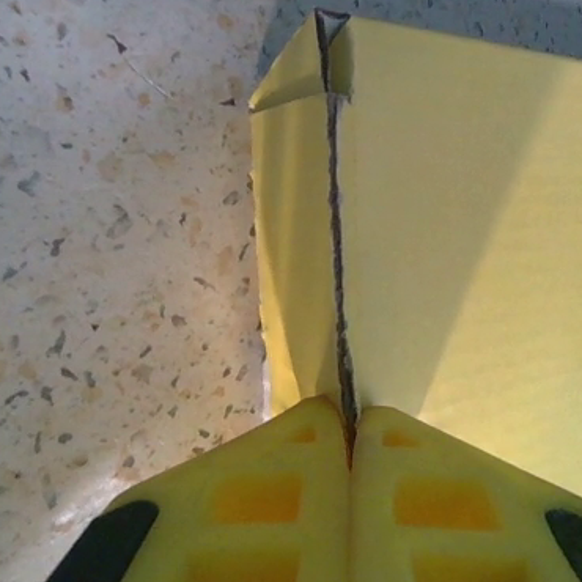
**how far in front of the tool tip is the cardboard near x=581, y=238, along the approach
A) 4.3 centimeters B) 2.3 centimeters C) 1.2 centimeters D) 0.6 centimeters**
A

**What up/down adjustment of the end effector, in its own frame, centers it on the cardboard near x=581, y=238?**
up 1.2 centimeters

**left or right of the jaws: the cardboard near x=581, y=238
A) left B) right**
B

